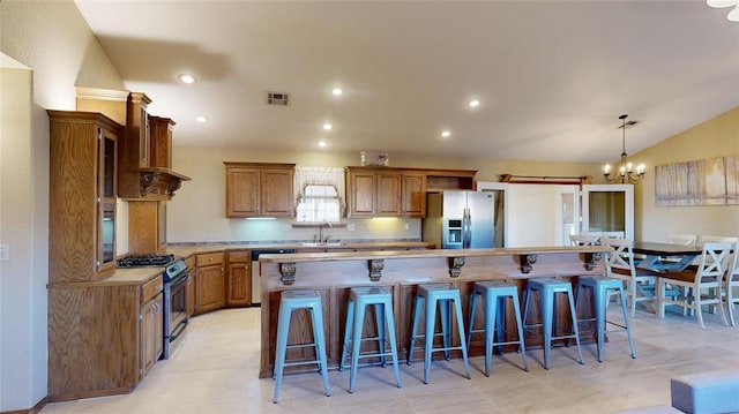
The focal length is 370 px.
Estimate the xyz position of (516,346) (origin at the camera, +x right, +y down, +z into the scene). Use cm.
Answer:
(143, 136, 361)

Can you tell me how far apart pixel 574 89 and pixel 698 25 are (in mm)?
1205

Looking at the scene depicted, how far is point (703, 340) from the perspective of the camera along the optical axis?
12.8 feet

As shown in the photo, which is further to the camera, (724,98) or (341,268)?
(724,98)

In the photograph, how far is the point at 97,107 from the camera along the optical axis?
10.3 feet

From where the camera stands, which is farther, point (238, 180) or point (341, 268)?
point (238, 180)

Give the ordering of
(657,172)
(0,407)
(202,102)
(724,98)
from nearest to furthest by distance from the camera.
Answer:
(0,407), (202,102), (724,98), (657,172)

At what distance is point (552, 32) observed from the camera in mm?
3434

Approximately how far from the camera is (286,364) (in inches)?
112

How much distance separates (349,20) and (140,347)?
3105mm

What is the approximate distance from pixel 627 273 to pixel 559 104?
2.47m

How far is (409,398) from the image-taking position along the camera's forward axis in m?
2.68

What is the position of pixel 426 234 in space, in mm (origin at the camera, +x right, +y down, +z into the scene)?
(982, 476, 6391)

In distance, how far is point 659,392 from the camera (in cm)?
277

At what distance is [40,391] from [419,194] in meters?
5.02

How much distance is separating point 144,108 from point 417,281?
2.91 metres

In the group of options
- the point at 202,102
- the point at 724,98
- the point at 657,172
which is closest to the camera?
the point at 202,102

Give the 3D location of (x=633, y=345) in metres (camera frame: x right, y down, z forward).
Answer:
(2.64, 1.39, 3.73)

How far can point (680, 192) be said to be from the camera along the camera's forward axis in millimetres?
6242

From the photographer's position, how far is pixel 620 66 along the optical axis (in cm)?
408

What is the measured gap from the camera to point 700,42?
3.75 metres

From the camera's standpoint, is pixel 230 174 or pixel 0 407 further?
pixel 230 174

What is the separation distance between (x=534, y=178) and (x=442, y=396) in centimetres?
544
